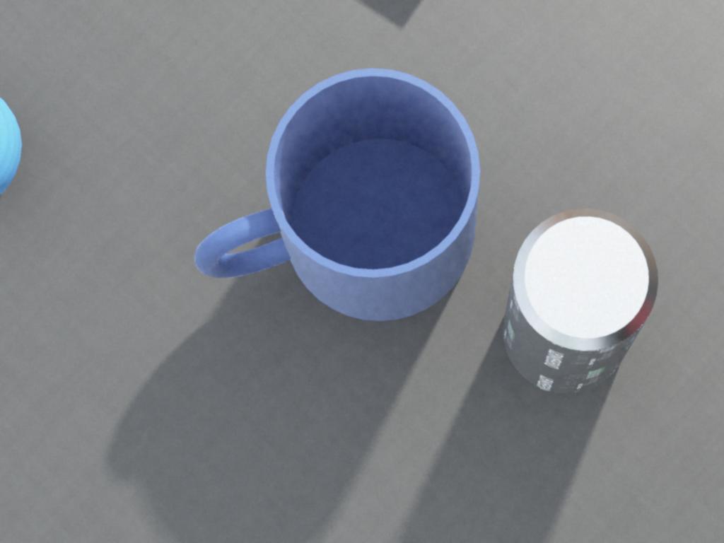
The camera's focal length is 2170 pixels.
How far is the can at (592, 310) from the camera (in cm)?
78.5
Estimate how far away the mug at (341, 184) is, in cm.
84.4
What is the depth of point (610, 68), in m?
0.943
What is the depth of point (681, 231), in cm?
92.9
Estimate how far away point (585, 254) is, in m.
0.793
